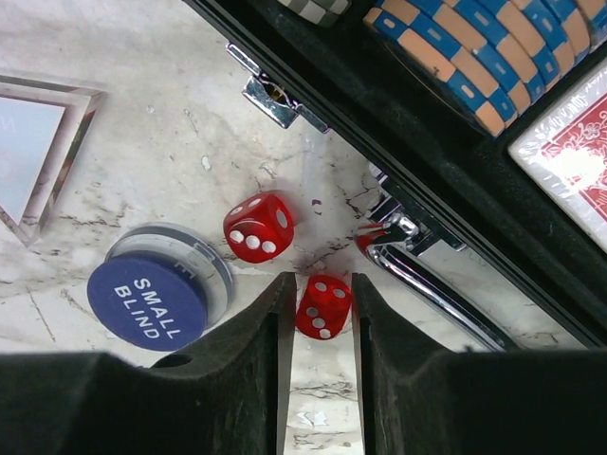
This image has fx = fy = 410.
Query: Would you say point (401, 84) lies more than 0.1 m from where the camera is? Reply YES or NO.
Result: NO
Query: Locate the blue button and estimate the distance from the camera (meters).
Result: (149, 299), 0.16 m
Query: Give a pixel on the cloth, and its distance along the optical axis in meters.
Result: I'd need a view that shows the cloth, and this one doesn't.
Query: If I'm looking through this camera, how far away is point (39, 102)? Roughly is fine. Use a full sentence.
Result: The estimated depth of point (39, 102) from the camera is 0.13 m.
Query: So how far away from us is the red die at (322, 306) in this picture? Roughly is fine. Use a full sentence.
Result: As far as I can tell, the red die at (322, 306) is 0.15 m from the camera.
